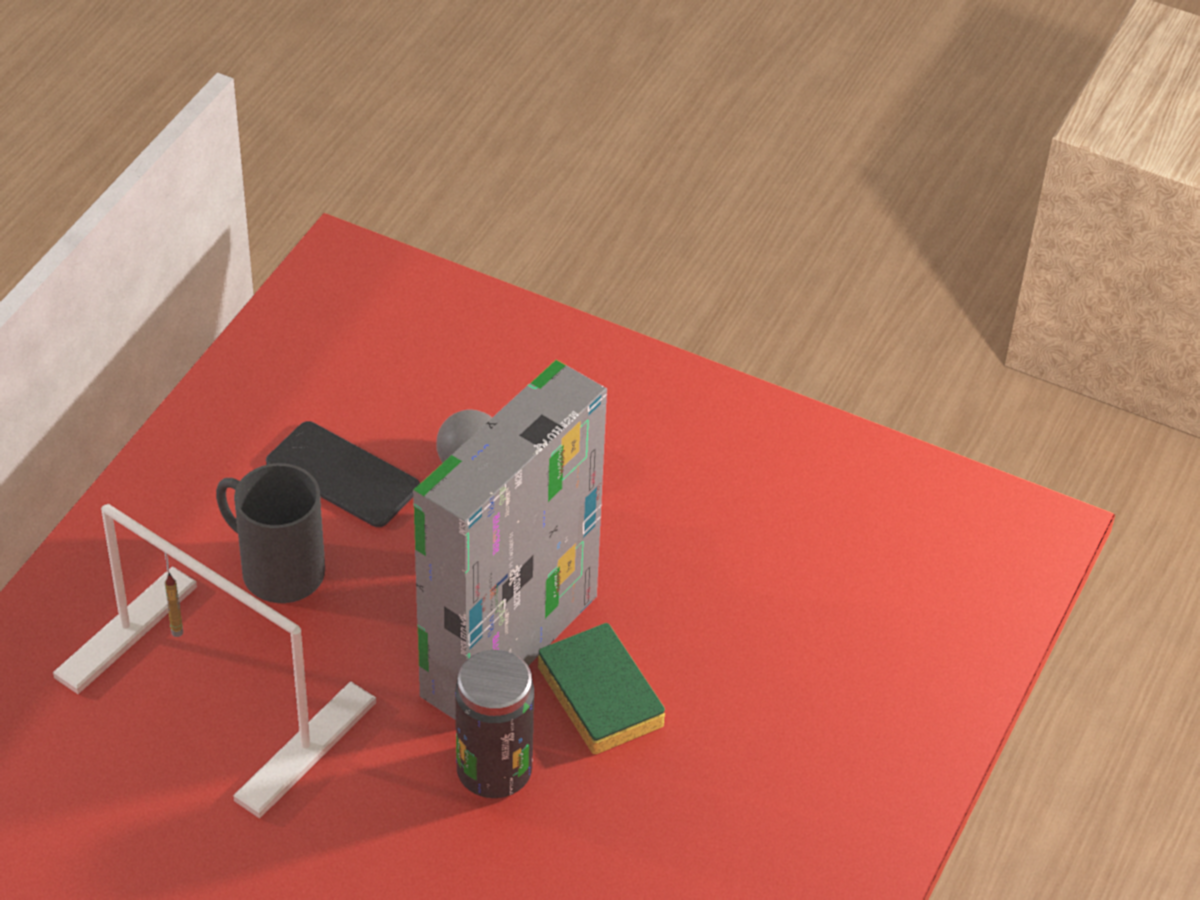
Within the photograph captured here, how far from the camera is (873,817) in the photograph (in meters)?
2.374

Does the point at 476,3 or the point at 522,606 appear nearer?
the point at 522,606

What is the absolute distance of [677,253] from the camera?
155.71 inches

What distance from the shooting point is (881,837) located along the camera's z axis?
7.743 ft

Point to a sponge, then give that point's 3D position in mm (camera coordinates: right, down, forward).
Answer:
[601,688], at (1, 218, 2426)

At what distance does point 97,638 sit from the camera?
2.465 meters

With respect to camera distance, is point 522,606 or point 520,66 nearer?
point 522,606

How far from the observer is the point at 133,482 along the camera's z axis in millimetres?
2610

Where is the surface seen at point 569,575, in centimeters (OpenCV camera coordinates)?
(-2.8, 11.6, 245.0)

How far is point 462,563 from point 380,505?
1.158 feet

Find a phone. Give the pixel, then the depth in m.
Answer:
[347, 473], 2.615 m

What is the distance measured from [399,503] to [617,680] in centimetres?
30.8

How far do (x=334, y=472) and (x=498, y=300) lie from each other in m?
0.296

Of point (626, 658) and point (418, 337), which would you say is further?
point (418, 337)

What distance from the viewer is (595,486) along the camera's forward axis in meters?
2.399

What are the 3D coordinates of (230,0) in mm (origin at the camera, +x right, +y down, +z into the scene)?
(-600, -730, 4317)

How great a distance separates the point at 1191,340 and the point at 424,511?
169.0cm

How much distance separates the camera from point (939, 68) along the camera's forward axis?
4.259 metres

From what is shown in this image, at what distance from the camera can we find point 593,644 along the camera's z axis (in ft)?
8.070
